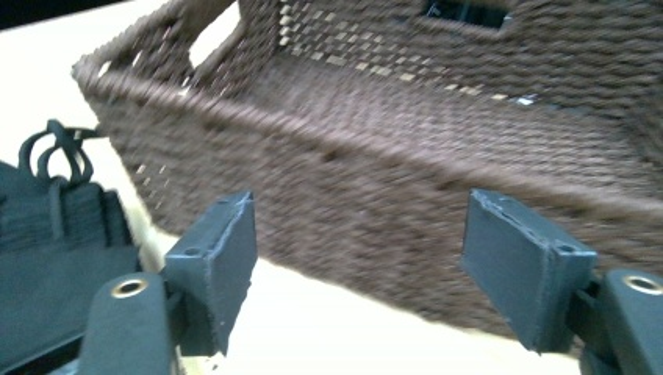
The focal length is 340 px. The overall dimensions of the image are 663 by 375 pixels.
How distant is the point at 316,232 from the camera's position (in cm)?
18.8

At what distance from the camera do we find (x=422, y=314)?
20.8 cm

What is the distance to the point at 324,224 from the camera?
0.182 m

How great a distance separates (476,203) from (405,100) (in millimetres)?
270

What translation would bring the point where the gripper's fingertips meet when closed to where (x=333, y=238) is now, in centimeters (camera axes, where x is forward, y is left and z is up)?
(7.4, 0.7, -2.1)

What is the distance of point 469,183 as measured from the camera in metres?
0.138

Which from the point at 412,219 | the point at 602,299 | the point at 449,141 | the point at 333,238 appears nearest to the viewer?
the point at 602,299

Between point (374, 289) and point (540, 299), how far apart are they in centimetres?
14.4

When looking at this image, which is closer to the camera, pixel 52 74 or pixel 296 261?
pixel 296 261

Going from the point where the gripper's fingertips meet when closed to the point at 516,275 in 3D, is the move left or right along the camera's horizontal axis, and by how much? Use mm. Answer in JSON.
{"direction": "right", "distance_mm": 33}

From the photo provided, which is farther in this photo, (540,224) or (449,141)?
(449,141)

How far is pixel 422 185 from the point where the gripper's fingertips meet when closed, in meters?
0.045

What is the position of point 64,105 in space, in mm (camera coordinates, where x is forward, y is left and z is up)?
(316, 250, 77)

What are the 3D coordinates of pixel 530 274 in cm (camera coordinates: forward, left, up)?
(7.2, -4.2, -1.8)

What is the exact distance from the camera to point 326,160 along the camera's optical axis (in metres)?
0.152

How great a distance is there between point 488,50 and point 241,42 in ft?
0.741

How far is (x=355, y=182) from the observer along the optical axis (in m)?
0.155

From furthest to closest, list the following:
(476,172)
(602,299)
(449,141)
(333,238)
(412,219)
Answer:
(449,141) > (333,238) > (412,219) > (476,172) > (602,299)

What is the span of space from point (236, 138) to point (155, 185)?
0.264 ft

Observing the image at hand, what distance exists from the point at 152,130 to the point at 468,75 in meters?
0.281

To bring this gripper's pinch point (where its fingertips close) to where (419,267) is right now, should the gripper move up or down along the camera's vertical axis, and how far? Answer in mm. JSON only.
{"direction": "down", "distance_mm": 37}

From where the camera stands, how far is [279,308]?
0.206 metres

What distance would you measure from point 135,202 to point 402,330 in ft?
0.678

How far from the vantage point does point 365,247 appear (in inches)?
7.25

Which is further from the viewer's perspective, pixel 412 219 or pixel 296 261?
pixel 296 261

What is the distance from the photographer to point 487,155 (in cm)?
29.8

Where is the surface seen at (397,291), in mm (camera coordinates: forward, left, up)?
(200, -40, -62)
